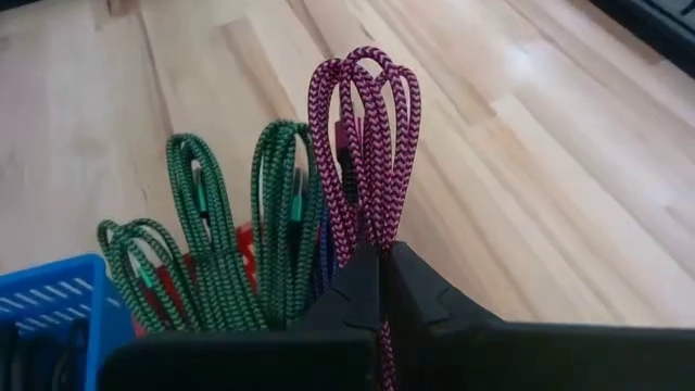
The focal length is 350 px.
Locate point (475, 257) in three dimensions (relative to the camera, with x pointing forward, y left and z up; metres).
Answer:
(0.216, -0.081, -0.037)

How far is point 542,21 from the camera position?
314mm

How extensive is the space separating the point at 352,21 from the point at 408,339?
31.8 centimetres

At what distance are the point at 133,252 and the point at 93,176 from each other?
0.476 feet

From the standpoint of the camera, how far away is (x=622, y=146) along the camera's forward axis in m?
0.249

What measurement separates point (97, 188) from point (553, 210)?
317mm

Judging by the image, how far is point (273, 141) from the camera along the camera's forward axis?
0.145m

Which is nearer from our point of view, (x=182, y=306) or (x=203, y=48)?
(x=182, y=306)

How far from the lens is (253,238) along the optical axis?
0.146 meters

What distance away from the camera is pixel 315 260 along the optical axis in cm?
15.4

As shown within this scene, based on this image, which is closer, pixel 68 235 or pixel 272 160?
pixel 272 160

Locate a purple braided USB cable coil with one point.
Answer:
(364,141)

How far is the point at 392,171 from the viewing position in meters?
0.109

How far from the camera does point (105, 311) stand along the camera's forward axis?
0.158 meters

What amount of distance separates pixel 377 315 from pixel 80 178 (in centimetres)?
28.0

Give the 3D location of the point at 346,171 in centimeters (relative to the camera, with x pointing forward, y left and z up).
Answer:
(11.4, -0.1, 0.9)

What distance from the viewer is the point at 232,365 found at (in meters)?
0.035

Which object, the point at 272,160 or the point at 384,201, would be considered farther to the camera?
the point at 272,160
